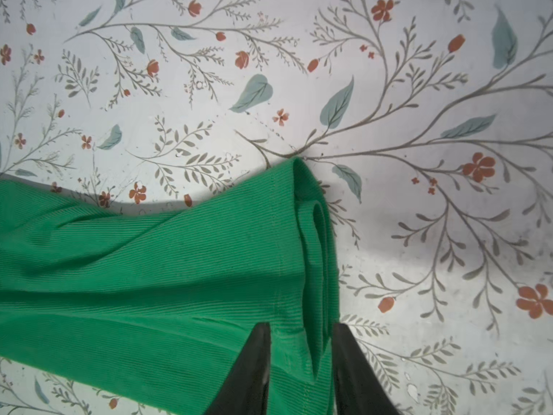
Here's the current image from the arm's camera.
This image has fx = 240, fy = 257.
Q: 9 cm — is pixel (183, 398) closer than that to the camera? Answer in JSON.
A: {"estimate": false}
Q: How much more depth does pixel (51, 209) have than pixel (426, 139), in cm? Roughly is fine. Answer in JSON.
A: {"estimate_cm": 9}
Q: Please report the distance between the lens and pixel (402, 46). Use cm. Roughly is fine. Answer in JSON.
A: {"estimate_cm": 14}
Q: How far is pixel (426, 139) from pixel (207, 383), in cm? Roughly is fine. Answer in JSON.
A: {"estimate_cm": 22}
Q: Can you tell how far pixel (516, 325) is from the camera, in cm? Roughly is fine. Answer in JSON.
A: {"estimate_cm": 13}
